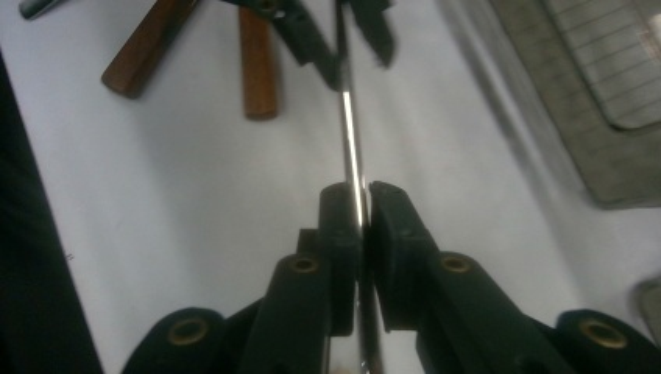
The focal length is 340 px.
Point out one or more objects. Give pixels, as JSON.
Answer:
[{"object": "rod", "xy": [348, 131]}]

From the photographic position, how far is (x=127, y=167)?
0.17 meters

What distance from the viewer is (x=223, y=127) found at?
0.553ft

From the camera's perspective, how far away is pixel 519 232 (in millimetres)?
164

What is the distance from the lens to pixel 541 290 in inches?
6.33

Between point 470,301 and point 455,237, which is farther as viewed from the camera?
point 455,237

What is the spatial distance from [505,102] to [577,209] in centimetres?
6.4

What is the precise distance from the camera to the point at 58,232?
161 mm

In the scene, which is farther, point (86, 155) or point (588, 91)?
point (86, 155)

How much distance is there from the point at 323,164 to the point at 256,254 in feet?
0.18

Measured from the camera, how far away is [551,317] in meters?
0.16

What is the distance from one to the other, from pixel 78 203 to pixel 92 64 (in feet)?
0.23

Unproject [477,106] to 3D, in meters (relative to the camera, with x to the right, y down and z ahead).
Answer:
(0.075, -0.041, 0.171)

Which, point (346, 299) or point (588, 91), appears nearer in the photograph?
point (346, 299)

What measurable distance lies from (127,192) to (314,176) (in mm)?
91

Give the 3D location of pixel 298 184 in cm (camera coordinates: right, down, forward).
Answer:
(-1.5, -0.2, 16.6)

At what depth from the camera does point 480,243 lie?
0.536 feet

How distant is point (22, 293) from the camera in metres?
0.16
